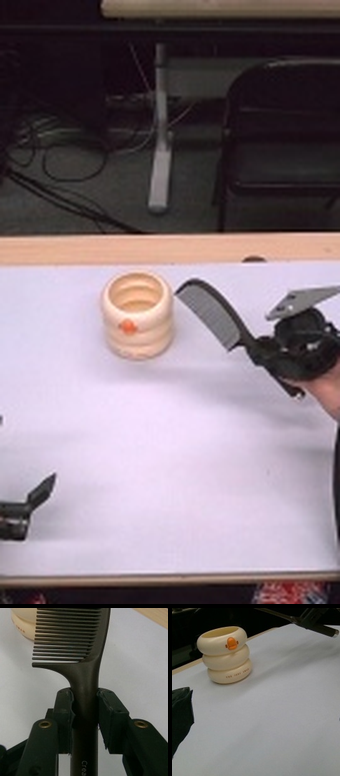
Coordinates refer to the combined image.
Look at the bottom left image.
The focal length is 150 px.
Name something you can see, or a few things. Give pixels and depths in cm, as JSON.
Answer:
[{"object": "comb", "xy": [78, 639], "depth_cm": 9.6}]

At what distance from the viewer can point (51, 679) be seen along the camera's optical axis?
0.655 ft

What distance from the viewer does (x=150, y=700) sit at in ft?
0.671

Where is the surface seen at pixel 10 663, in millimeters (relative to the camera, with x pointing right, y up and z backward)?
(-103, 39, -203)

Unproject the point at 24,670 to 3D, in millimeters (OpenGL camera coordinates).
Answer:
(-82, 29, -201)

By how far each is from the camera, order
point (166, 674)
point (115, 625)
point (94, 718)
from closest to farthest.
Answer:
point (94, 718) → point (166, 674) → point (115, 625)

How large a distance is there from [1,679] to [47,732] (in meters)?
0.160

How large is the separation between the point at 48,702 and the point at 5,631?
14.3 cm

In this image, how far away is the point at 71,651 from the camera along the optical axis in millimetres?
96

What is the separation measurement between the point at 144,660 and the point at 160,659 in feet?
0.085

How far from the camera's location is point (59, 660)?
0.096 metres

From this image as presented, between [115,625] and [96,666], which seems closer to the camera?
[96,666]

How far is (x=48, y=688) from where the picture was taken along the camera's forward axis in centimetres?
19.3

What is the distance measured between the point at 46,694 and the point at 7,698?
48 millimetres

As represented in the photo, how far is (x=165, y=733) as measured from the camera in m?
0.186

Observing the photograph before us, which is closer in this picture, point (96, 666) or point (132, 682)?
point (96, 666)

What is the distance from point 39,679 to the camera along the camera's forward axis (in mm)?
197

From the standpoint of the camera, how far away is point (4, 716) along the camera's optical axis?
0.553ft
